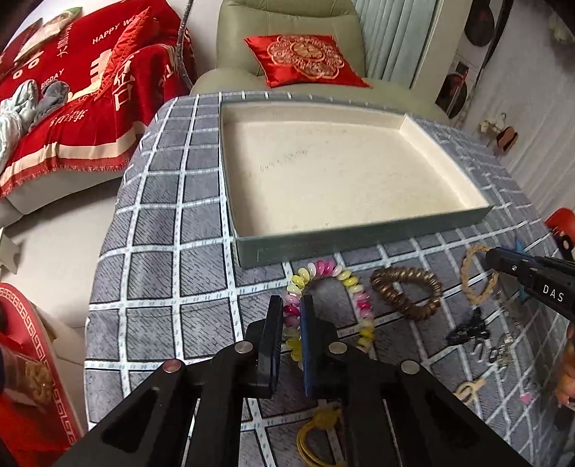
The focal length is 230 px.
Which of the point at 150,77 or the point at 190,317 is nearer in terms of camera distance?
the point at 190,317

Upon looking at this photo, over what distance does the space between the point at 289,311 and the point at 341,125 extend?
276 millimetres

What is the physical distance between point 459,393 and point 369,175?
22.3cm

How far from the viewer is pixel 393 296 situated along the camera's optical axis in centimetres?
14.2

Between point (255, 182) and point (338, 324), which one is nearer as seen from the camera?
point (338, 324)

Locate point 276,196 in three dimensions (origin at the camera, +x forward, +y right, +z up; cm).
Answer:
(19.4, -1.0, 3.1)

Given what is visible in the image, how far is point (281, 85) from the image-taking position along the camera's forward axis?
27.12 inches

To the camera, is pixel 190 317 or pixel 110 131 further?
pixel 110 131

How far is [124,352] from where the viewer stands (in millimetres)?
105

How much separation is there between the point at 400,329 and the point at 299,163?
17.6cm

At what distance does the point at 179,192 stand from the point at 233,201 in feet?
0.179

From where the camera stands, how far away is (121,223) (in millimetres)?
158

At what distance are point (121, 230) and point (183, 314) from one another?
0.091 m

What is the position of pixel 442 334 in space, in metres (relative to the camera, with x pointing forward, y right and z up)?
(0.137, 0.118, -0.076)

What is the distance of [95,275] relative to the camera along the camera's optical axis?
0.132 metres

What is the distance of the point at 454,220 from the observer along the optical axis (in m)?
0.185

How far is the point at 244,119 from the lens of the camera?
0.879 ft

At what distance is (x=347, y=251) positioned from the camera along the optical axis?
0.172 m

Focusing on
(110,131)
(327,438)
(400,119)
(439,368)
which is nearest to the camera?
(327,438)

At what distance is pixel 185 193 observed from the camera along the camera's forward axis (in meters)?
0.192

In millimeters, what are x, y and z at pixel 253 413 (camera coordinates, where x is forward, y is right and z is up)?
(101, -20, -100)

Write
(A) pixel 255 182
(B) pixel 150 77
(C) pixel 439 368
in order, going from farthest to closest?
(B) pixel 150 77 → (A) pixel 255 182 → (C) pixel 439 368

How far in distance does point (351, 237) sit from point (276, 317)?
0.081 m
